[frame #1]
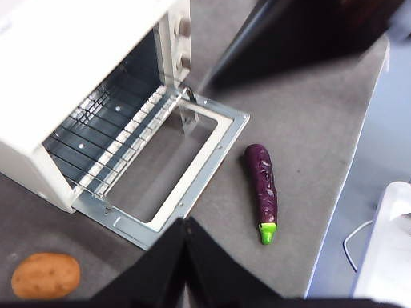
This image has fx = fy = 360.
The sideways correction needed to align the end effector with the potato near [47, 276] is one hundred eighty-nine millimetres to the left.
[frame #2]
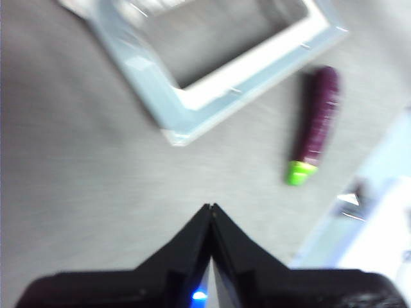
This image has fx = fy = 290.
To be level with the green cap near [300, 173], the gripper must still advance two hundred nine millimetres.
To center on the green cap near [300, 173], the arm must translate right.
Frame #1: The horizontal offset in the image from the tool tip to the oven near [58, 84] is one hundred sixty-two millimetres to the left.
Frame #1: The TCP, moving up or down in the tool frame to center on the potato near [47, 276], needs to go two hundred fifty-seven millimetres down.
